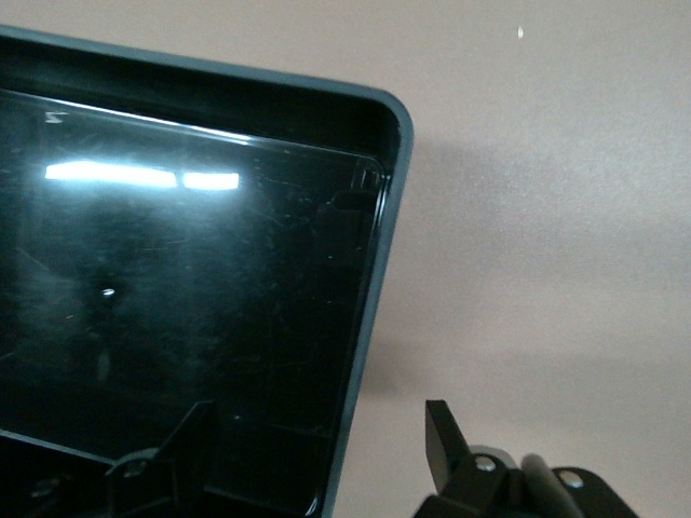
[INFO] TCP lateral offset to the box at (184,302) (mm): 84 to the left
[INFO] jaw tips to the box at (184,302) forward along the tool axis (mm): 84
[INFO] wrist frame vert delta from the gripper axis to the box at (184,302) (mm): 26 up
